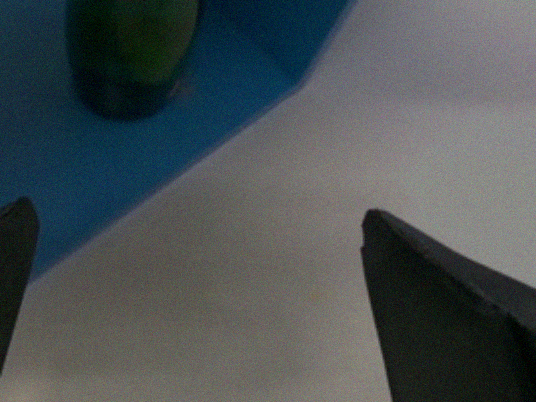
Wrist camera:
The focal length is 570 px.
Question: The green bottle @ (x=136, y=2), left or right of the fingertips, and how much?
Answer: Should be 0.033 meters left.

